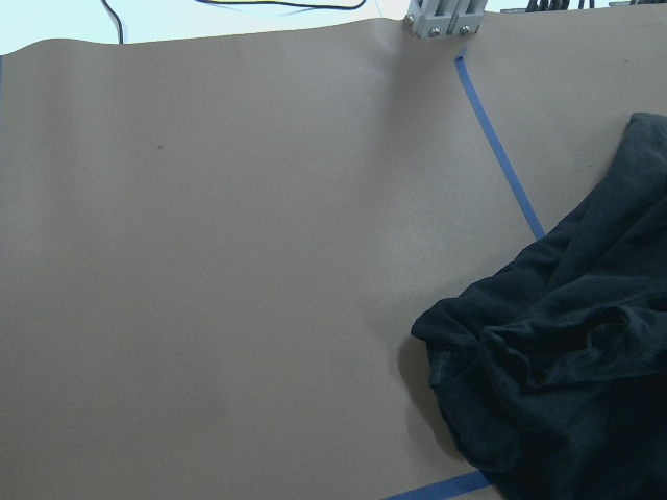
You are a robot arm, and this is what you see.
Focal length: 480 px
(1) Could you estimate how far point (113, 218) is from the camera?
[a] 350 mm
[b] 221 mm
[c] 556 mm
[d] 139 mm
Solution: [a]
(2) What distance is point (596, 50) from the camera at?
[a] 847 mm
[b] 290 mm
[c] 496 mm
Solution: [c]
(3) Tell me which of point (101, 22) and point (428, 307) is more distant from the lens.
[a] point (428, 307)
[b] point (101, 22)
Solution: [b]
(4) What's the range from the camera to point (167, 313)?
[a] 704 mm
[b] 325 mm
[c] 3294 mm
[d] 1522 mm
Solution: [b]
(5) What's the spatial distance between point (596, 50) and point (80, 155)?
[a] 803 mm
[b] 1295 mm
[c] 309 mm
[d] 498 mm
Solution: [d]
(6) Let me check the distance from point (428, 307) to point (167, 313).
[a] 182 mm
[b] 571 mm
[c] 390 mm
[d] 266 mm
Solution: [a]
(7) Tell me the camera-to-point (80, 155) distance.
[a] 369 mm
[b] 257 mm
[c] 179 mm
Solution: [a]
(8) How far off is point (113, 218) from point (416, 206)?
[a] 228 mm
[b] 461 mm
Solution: [a]
